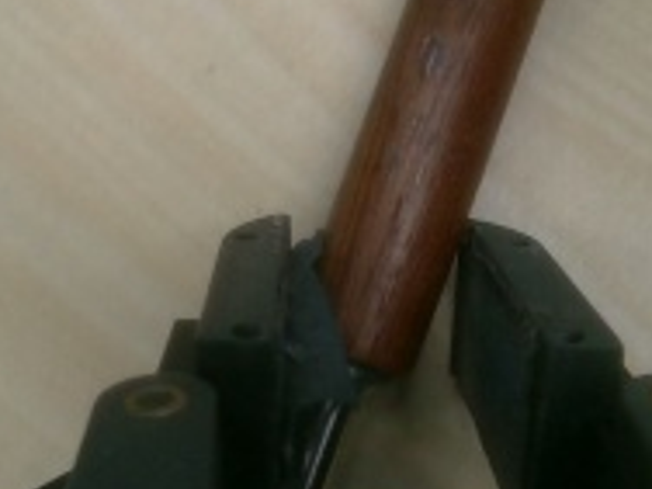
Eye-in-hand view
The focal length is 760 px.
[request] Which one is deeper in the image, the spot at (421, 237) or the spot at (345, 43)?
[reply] spot at (345, 43)
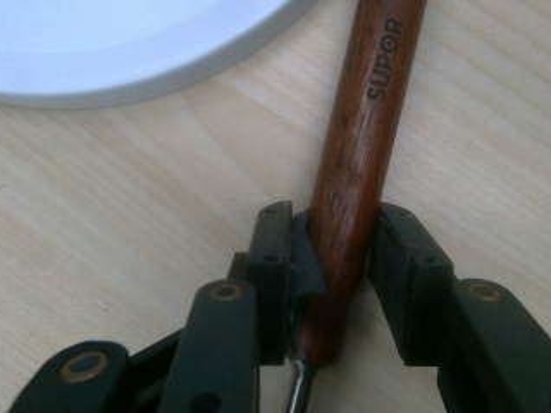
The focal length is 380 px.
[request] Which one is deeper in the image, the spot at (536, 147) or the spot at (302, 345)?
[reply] spot at (536, 147)
